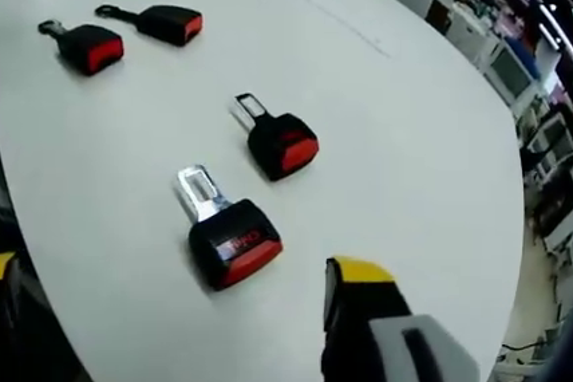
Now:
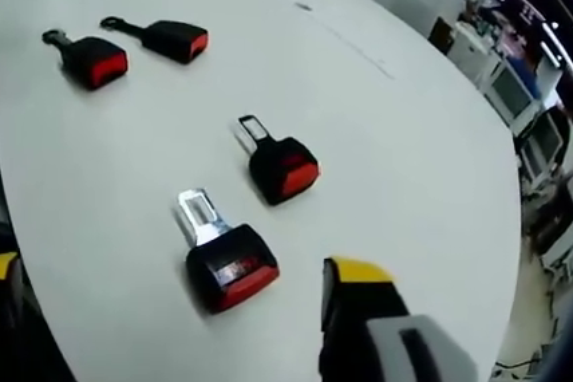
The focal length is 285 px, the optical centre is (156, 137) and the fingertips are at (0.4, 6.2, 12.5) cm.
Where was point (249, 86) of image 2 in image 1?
[245, 65]
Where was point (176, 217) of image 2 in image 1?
[176, 194]
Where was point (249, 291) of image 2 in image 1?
[253, 266]
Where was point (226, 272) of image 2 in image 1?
[228, 247]
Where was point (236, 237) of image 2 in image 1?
[237, 213]
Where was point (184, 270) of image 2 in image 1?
[186, 246]
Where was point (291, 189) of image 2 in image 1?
[291, 165]
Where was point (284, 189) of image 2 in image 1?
[284, 165]
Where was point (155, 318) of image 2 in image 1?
[159, 297]
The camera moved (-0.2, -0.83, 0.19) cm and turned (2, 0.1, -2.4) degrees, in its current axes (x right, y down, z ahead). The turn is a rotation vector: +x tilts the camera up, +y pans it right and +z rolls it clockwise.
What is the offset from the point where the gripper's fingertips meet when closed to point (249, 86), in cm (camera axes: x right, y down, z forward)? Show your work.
Match in image 1: (245, 65)
Lens distortion: small
Without the rotation = (245, 65) rotated by (-2, -0.1, 2.4) degrees = (246, 79)
Shift in y = 79 - 86 = -7 px, too small to triangulate
Depth by eye ≈ 31.1 cm
Right of the camera ≈ 10.7 cm
Down from the camera ≈ -5.9 cm
Offset = (right, down, depth) - fingertips = (10.7, -5.9, 31.1) - (0.4, 6.2, 12.5) = (10.3, -12.1, 18.6) cm
Between the fingers? no
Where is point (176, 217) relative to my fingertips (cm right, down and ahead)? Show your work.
Match in image 1: (176, 194)
Lens distortion: too large to triangulate
Depth by eye ≈ 20.4 cm
Right of the camera ≈ 1.4 cm
Down from the camera ≈ 5.9 cm
Offset = (right, down, depth) - fingertips = (1.4, 5.9, 20.4) - (0.4, 6.2, 12.5) = (1.0, -0.3, 7.9) cm
Between the fingers? no
